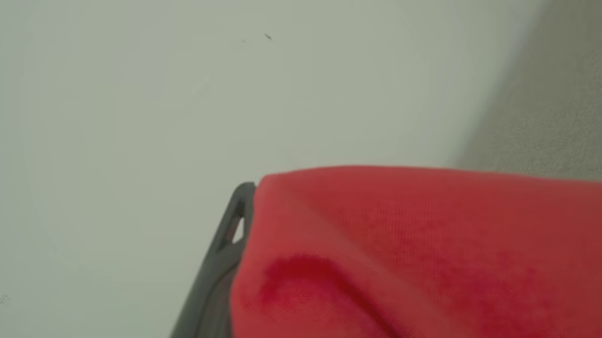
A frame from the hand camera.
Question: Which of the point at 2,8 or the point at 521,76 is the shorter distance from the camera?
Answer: The point at 2,8

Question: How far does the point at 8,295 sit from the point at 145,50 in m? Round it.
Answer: 0.24 m

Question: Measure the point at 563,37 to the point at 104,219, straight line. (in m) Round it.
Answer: 0.43 m

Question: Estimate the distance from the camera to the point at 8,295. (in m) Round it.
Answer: 0.28 m

